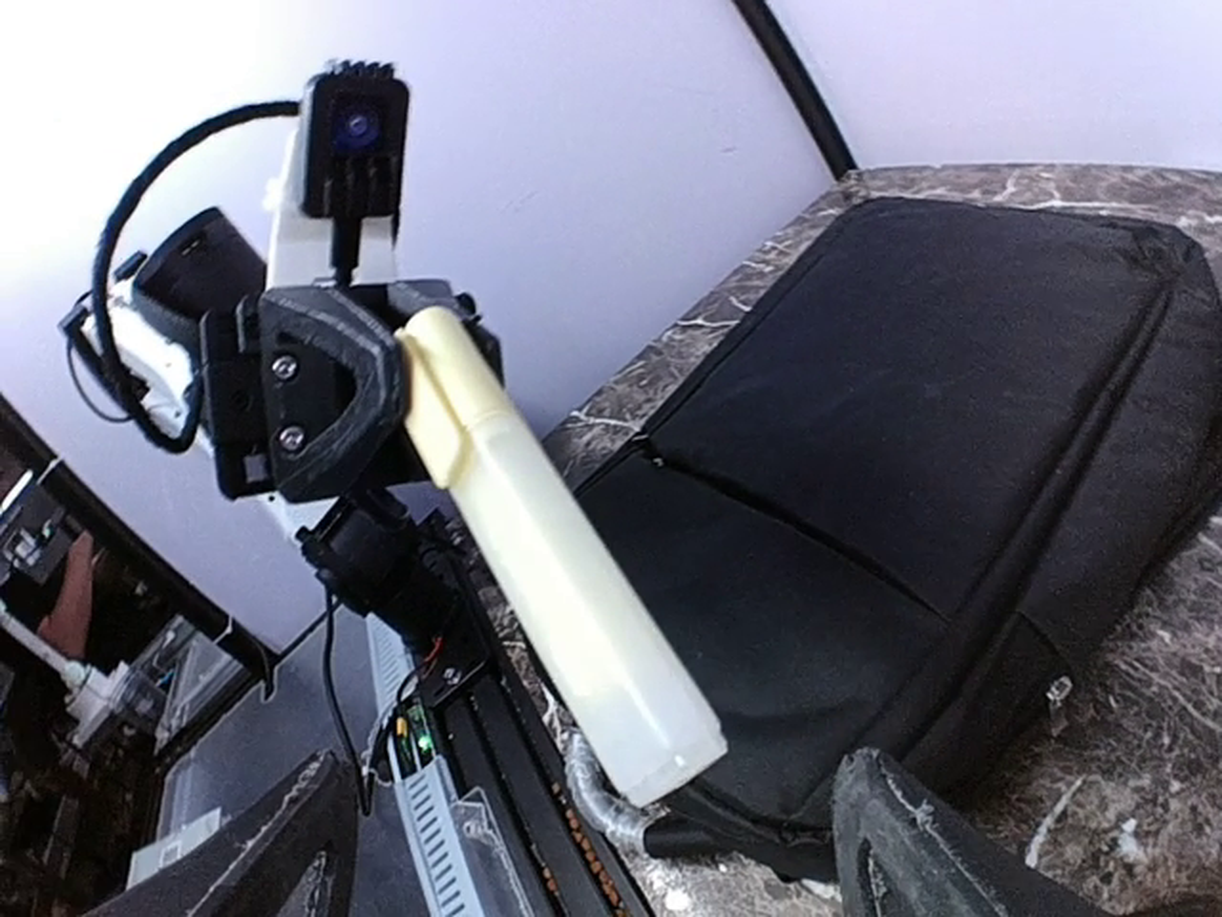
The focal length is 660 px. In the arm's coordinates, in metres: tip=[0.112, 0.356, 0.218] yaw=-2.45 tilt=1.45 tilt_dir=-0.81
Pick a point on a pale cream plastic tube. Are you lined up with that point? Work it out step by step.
Pale cream plastic tube: at (554, 574)
Where the gripper would land, going straight down: (614, 804)
Gap right in the image ~ 0.003 m
Gap up in the image ~ 0.034 m
Image right, in the arm's axes = (cos(yaw), sin(yaw)) = (cos(-2.45), sin(-2.45)) = (-0.770, -0.638)
Image up, in the arm's axes = (-sin(yaw), cos(yaw)) = (0.638, -0.770)
Move = gap right * image right + gap up * image up = 0.003 * (-0.770, -0.638) + 0.034 * (0.638, -0.770) = (0.019, -0.028) m
Goal = tip + move = (0.112, 0.356) + (0.019, -0.028) = (0.131, 0.328) m
Distance to move = sqrt(0.019**2 + (-0.028)**2) = 0.034 m
Lined up (within 0.02 m)? 0.034 >= 0.02, so no
